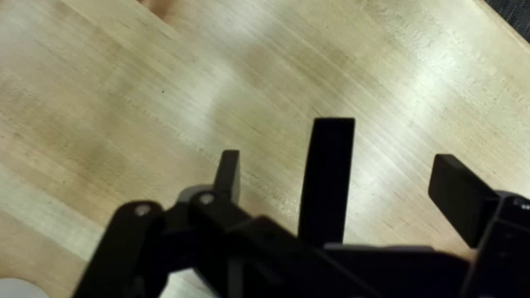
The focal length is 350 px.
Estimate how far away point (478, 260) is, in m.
0.080
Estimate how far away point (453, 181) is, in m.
0.141
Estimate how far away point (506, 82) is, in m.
0.226
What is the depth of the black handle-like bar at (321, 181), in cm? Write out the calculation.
Physical size ≈ 1.9 cm
Endpoints: (303, 179), (349, 184)
Size in pixels = √((349 − 303)² + (184 − 179)²) = 46 px
Depth = focal length × physical size ÷ size in pixels = 350 × 1.9 ÷ 46 = 14.5 cm
